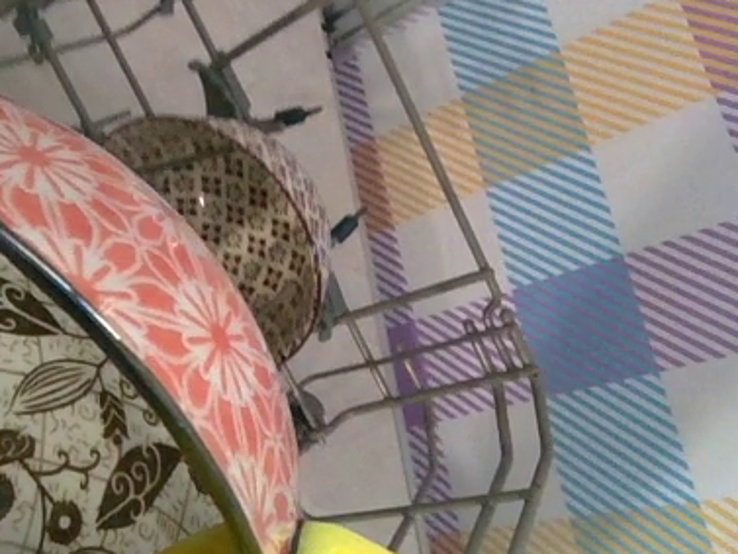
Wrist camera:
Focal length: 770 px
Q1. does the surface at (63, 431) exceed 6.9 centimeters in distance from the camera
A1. yes

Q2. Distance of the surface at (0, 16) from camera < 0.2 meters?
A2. no

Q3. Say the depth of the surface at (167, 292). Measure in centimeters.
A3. roughly 7.5 centimeters

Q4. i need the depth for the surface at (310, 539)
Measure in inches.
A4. roughly 3.3 inches

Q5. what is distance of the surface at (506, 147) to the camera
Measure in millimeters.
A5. roughly 649 millimeters

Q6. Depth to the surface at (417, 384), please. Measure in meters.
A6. roughly 0.658 meters

